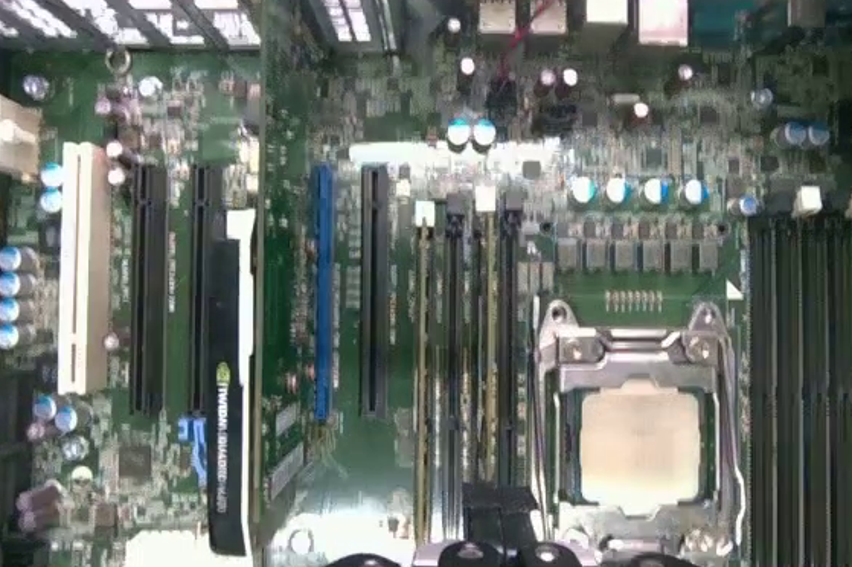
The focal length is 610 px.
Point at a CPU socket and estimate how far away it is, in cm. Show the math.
Pixel: (634, 412)
Edges: (529, 428), (738, 430)
Size in the image = sqrt((738 - 529)**2 + (430 - 428)**2) = 209 px
Actual size ~ 7.6 cm
Distance from the camera = focal length * actual size / size in the image = 610 * 7.6 / 209 = 22.2 cm
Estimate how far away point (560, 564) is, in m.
0.106
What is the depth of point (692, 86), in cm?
22.8
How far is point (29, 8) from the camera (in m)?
0.191
